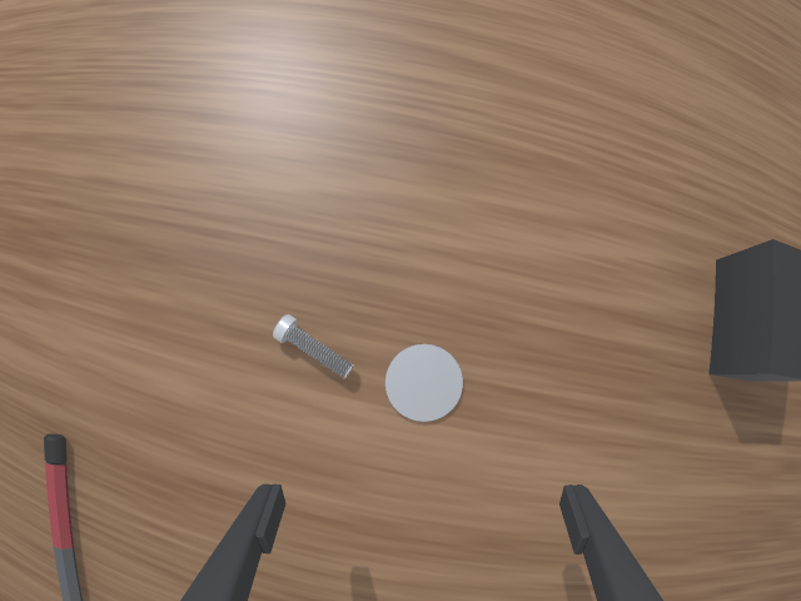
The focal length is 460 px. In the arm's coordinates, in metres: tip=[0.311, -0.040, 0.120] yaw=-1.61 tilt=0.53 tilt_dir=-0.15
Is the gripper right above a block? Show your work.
Block: pixel (765, 314)
Where the gripper would land: (413, 458)
Offset right in the picture ≈ 0.122 m
Offset up in the picture ≈ 0.045 m
Picture right, in the arm's axes = (cos(yaw), sin(yaw)) = (cos(-1.61), sin(-1.61)) = (-0.039, -0.999)
Picture up, in the arm's axes = (-sin(yaw), cos(yaw)) = (0.999, -0.039)
Move = offset right * picture right + offset up * picture up = 0.122 * (-0.039, -0.999) + 0.045 * (0.999, -0.039) = (0.040, -0.124) m
Target = tip + move = (0.311, -0.040) + (0.040, -0.124) = (0.351, -0.164) m
Length of the move = sqrt(0.040^2 + (-0.124)^2) = 0.130 m
Lined up (within 0.02 m)? 0.130 >= 0.02, so no
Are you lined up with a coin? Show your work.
Coin: pixel (423, 382)
Where the gripper would land: (413, 458)
Offset right in the picture ≈ 0.003 m
Offset up in the picture ≈ 0.025 m
Picture right, in the arm's axes = (cos(yaw), sin(yaw)) = (cos(-1.61), sin(-1.61)) = (-0.039, -0.999)
Picture up, in the arm's axes = (-sin(yaw), cos(yaw)) = (0.999, -0.039)
Move = offset right * picture right + offset up * picture up = 0.003 * (-0.039, -0.999) + 0.025 * (0.999, -0.039) = (0.025, -0.004) m
Target = tip + move = (0.311, -0.040) + (0.025, -0.004) = (0.336, -0.044) m
Length of the move = sqrt(0.025^2 + (-0.004)^2) = 0.025 m
Lined up (within 0.02 m)? 0.025 >= 0.02, so no
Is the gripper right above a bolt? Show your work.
Bolt: pixel (311, 346)
Where the gripper would land: (413, 458)
Offset right in the picture ≈ -0.033 m
Offset up in the picture ≈ 0.037 m
Picture right, in the arm's axes = (cos(yaw), sin(yaw)) = (cos(-1.61), sin(-1.61)) = (-0.039, -0.999)
Picture up, in the arm's axes = (-sin(yaw), cos(yaw)) = (0.999, -0.039)
Move = offset right * picture right + offset up * picture up = -0.033 * (-0.039, -0.999) + 0.037 * (0.999, -0.039) = (0.038, 0.032) m
Target = tip + move = (0.311, -0.040) + (0.038, 0.032) = (0.349, -0.008) m
Length of the move = sqrt(0.038^2 + 0.032^2) = 0.050 m
Lined up (within 0.02 m)? 0.050 >= 0.02, so no
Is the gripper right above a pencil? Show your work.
Pencil: pixel (60, 516)
Where the gripper would land: (413, 458)
Offset right in the picture ≈ -0.140 m
Offset up in the picture ≈ -0.035 m
Picture right, in the arm's axes = (cos(yaw), sin(yaw)) = (cos(-1.61), sin(-1.61)) = (-0.039, -0.999)
Picture up, in the arm's axes = (-sin(yaw), cos(yaw)) = (0.999, -0.039)
Move = offset right * picture right + offset up * picture up = -0.140 * (-0.039, -0.999) + (-0.035) * (0.999, -0.039) = (-0.030, 0.141) m
Target = tip + move = (0.311, -0.040) + (-0.030, 0.141) = (0.281, 0.101) m
Length of the move = sqrt((-0.030)^2 + 0.141^2) = 0.144 m
Lined up (within 0.02 m)? 0.144 >= 0.02, so no
